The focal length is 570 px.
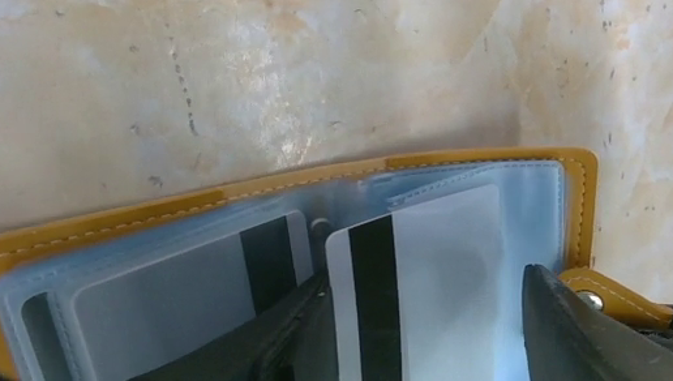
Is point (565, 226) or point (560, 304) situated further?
point (565, 226)

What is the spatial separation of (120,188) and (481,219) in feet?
0.28

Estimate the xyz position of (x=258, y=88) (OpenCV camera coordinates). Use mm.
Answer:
(-18, -24, 139)

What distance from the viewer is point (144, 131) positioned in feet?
0.43

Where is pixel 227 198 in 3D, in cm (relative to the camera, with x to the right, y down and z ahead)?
(-2.5, 0.2, 13.9)

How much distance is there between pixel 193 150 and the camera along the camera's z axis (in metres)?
0.14

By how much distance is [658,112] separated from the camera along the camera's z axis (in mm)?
209

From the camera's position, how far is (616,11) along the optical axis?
0.611 feet

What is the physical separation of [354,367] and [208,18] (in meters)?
0.09

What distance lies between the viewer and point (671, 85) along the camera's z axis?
0.21m

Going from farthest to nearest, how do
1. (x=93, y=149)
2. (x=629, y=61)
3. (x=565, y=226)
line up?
1. (x=629, y=61)
2. (x=565, y=226)
3. (x=93, y=149)

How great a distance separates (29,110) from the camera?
0.12m

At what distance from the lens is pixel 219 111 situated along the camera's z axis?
13.6 cm

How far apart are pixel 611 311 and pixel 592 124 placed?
7.7cm

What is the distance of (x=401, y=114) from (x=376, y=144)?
0.037ft

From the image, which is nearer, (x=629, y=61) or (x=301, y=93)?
(x=301, y=93)

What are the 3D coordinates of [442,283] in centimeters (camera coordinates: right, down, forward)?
(2.8, 2.4, 14.3)

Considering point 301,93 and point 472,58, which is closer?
point 301,93

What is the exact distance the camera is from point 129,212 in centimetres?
13.0

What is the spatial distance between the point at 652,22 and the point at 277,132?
15.1cm

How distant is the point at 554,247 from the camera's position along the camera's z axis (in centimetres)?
15.1

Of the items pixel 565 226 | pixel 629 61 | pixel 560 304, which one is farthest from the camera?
pixel 629 61

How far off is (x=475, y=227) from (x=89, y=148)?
0.09 metres
